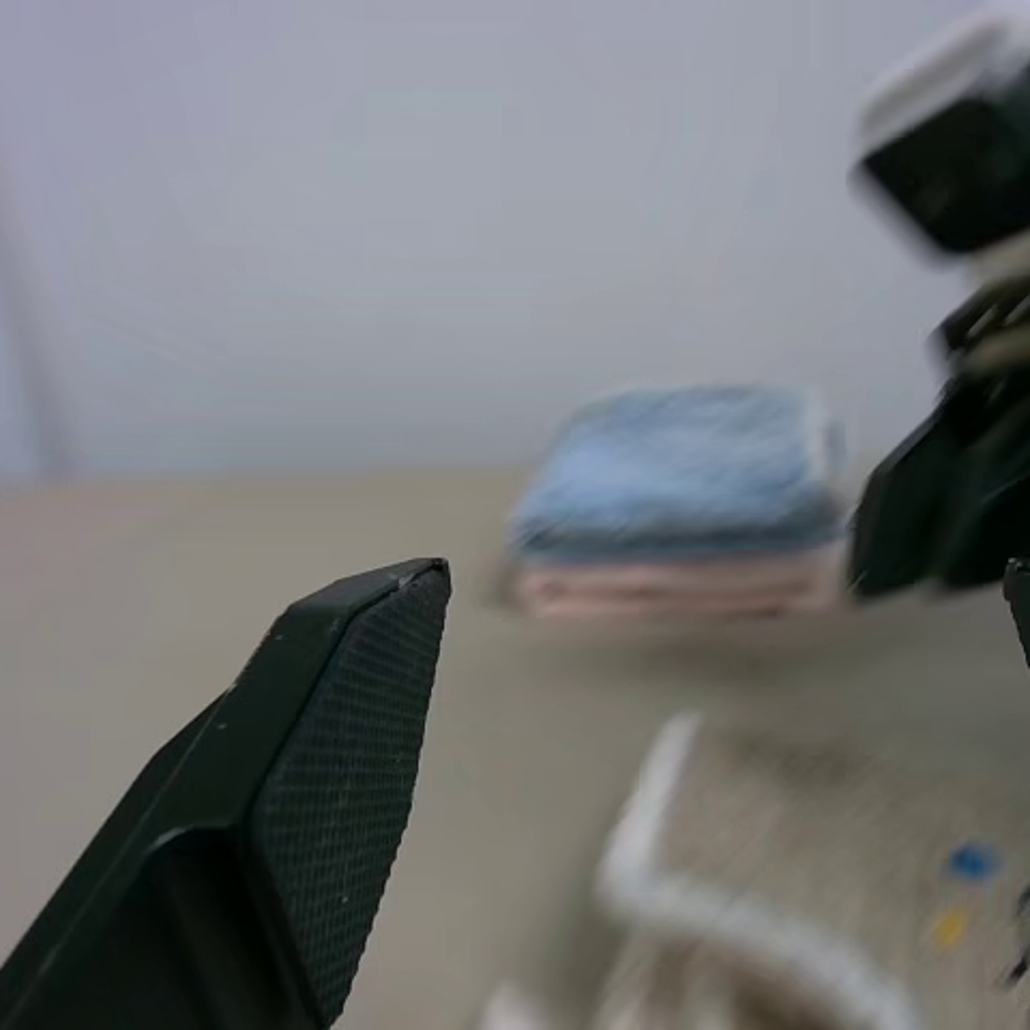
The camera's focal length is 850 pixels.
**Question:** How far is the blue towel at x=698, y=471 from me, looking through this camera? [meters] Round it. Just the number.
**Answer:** 0.38

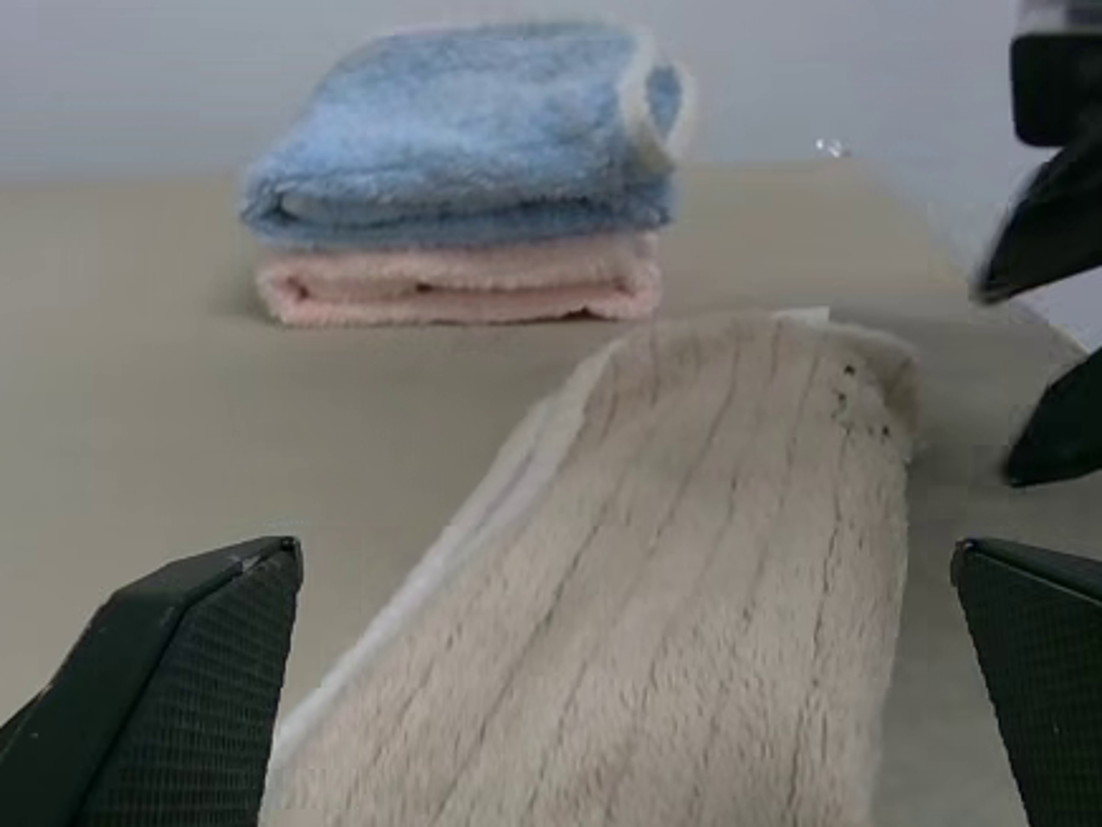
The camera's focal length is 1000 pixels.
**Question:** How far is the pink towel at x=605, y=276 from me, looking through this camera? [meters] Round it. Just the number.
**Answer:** 0.38

